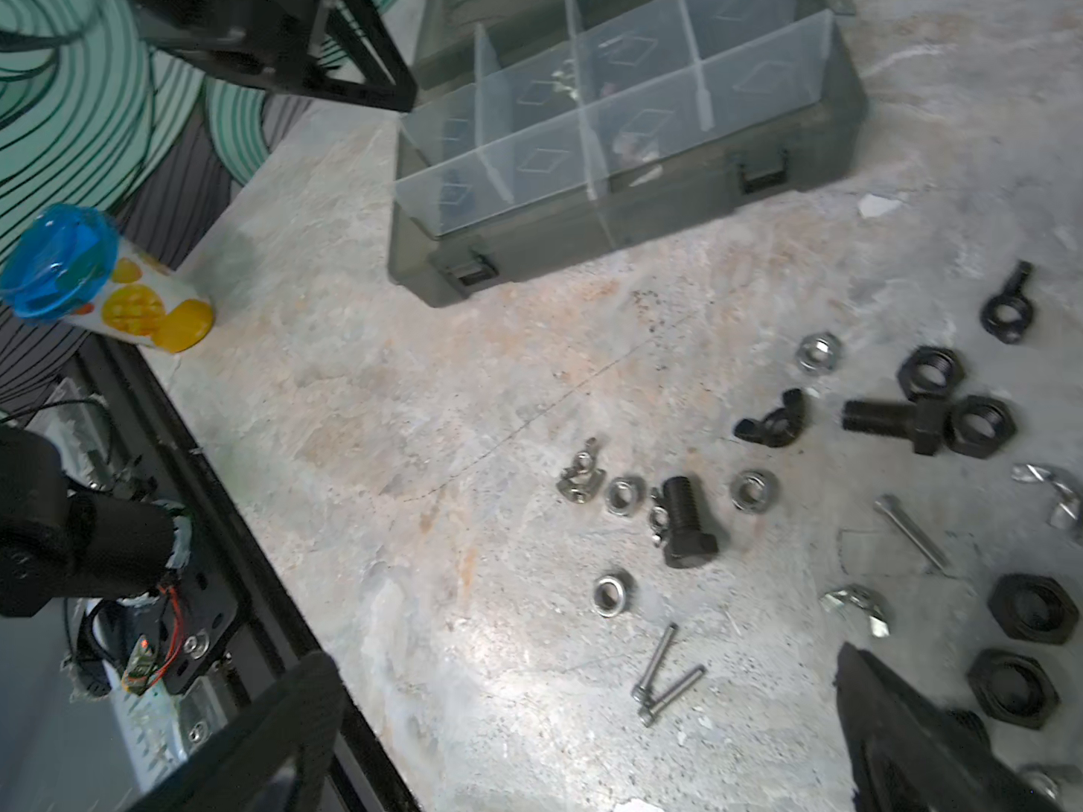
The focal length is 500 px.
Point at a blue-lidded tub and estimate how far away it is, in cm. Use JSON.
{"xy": [103, 286], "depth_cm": 39.1}
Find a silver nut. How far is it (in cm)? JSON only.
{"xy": [614, 592], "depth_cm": 26.8}
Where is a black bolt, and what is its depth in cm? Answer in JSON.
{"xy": [686, 518], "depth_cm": 25.4}
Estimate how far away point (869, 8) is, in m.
0.336
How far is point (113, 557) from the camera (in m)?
0.334
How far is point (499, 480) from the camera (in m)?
0.316
